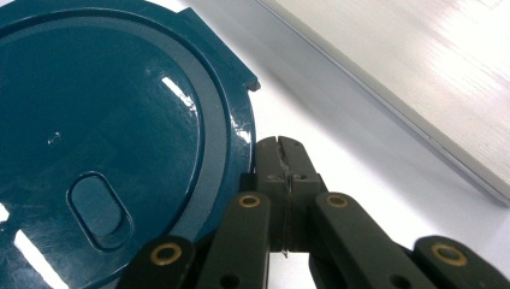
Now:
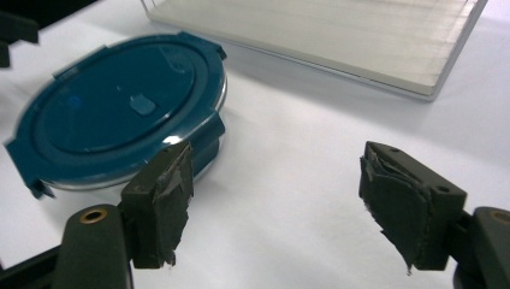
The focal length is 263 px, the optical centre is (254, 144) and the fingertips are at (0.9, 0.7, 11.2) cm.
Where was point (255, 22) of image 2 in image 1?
out of view
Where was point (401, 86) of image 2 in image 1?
[484, 177]
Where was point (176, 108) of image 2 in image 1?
[161, 234]
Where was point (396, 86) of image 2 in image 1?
[478, 175]
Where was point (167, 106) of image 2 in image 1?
[146, 228]
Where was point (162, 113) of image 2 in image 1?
[140, 246]
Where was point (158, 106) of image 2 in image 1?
[126, 220]
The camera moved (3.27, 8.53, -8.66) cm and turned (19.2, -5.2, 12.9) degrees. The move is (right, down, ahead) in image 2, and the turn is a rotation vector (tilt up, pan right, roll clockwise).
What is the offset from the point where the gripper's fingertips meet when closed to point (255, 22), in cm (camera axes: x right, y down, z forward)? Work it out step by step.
Match in image 1: out of view, so can't triangulate
Depth by eye ≈ 32.8 cm
Right of the camera = (x - centre x) · depth / focal length = (255 - 254) · 32.8 / 263 = 0.1 cm
Down from the camera = (y - centre y) · depth / focal length = (22 - 144) · 32.8 / 263 = -15.2 cm
From the fingertips = (right, down, depth) - fingertips = (0.1, -15.2, 32.8) - (0.9, 0.7, 11.2) = (-0.8, -15.9, 21.6) cm
If I closed now, would that point be between the fingertips? no
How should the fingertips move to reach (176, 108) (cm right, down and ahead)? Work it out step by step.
Match in image 1: (161, 234)
Lens distortion: small
Corrected for the turn = (161, 234) rotated by (-19.2, 5.2, -12.9) degrees = (208, 366)
Shift in y = 366 - 108 = 258 px
Pixels from centre = 366 - 144 = 222 px
Depth = (focal length · move down - pixels from centre · move ahead) / shift = (263 · 8.53 - 222 · (-8.66)) / 258 = (2243.39 - (-1922.52)) / 258 = 4165.91 / 258 = 16.1 cm
Right of the camera = (x - centre x) · depth / focal length = (176 - 254) · 16.1 / 263 = -4.8 cm
Down from the camera = (y - centre y) · depth / focal length = (108 - 144) · 16.1 / 263 = -2.2 cm
From the fingertips = (right, down, depth) - fingertips = (-4.8, -2.2, 16.1) - (0.9, 0.7, 11.2) = (-5.7, -2.9, 4.9) cm
If I closed now, would that point be between the fingertips? no
